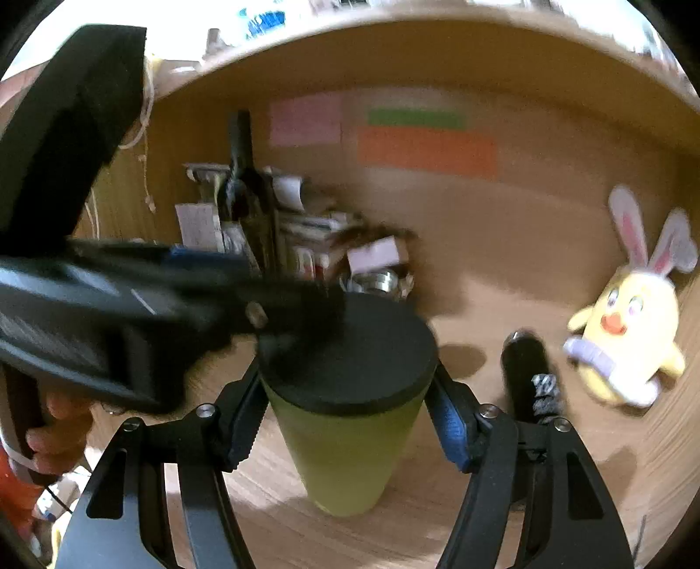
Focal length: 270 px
Q: Tell which is farther away: pixel (340, 277) or pixel (388, 361).
A: Pixel (340, 277).
Q: depth from camera for pixel (388, 103)
A: 317mm.
Q: what depth is pixel (376, 428) at
A: 74mm.
Q: From the camera, how far is pixel (273, 421)?
A: 246mm.
Q: Compare the depth of pixel (492, 374) and pixel (481, 331); which is closer to the camera?
A: Pixel (492, 374).
Q: Straight-line distance, pixel (340, 277) to pixel (388, 361)?
A: 318mm.
